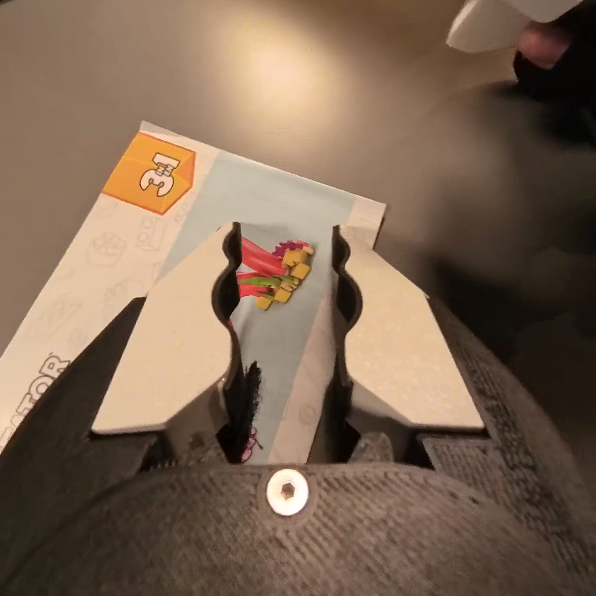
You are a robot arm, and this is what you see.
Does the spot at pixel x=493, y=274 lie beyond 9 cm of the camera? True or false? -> true
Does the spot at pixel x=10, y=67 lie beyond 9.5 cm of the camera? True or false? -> true
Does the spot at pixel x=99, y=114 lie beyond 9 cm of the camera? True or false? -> true
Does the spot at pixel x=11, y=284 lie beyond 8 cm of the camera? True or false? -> true
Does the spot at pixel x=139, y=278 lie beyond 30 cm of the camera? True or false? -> false
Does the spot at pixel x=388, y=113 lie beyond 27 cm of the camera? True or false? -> false
